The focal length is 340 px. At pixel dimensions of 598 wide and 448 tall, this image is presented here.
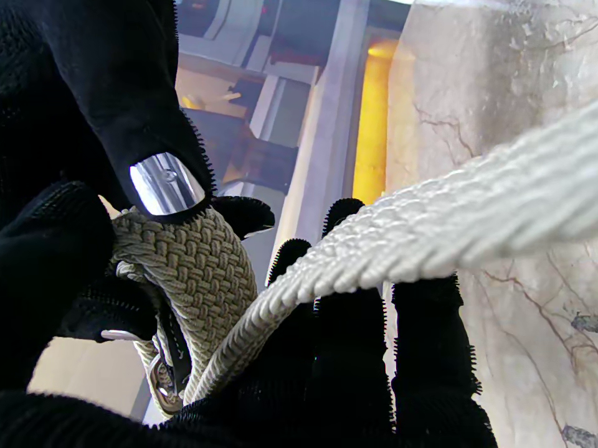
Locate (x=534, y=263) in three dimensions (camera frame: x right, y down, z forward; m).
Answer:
(0.150, 0.026, 0.229)

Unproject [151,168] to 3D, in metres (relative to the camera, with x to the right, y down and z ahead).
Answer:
(-0.036, -0.013, 0.080)

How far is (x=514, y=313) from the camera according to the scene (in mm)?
238

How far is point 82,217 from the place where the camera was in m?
0.07

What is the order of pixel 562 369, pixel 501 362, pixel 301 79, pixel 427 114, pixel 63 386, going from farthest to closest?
pixel 301 79 > pixel 427 114 > pixel 63 386 > pixel 501 362 > pixel 562 369

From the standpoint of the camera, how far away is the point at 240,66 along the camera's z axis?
759mm

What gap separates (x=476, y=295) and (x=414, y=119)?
0.35 m

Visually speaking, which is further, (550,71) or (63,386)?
(63,386)

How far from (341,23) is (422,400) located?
0.95 metres

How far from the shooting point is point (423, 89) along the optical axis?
541mm

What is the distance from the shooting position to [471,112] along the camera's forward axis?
36.5 centimetres

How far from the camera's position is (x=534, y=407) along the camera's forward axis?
20.2cm

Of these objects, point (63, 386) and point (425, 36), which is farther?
point (425, 36)

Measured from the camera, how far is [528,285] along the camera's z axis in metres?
0.23

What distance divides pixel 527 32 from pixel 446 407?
319 millimetres

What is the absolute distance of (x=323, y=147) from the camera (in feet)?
2.21

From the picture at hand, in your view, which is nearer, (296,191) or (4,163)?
(4,163)

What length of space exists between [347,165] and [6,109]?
59.3 centimetres

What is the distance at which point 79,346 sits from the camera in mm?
389

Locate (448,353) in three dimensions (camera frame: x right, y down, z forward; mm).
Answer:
(45, 40, 106)

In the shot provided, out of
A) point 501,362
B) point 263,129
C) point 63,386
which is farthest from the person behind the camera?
point 263,129

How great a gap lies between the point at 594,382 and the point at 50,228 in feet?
0.76

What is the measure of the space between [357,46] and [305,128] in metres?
0.32
